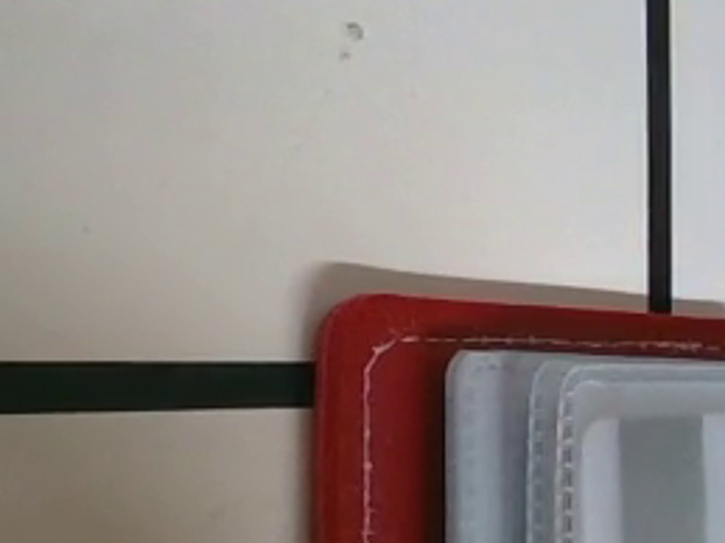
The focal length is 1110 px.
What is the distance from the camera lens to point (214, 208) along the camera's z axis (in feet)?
0.308

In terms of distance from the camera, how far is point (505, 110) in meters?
0.113

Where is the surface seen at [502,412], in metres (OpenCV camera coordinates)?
(0.012, 0.013, 0.097)

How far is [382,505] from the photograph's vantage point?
3.77 inches

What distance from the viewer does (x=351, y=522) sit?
95 millimetres

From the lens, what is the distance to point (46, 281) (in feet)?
0.279

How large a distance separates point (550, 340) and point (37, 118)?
0.052m

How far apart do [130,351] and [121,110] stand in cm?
1.9

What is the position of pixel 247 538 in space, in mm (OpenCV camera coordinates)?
(-10, 23, 92)

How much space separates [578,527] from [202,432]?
0.035 m

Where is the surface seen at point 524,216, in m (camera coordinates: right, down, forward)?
(0.016, -0.005, 0.113)

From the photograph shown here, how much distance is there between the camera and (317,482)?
0.315 ft

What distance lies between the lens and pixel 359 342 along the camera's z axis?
97 mm

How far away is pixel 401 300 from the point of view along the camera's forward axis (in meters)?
0.100

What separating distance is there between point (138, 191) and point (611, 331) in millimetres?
52

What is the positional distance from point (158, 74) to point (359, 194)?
0.069 feet

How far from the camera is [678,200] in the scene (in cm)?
12.7

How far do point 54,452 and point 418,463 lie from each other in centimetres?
3.2
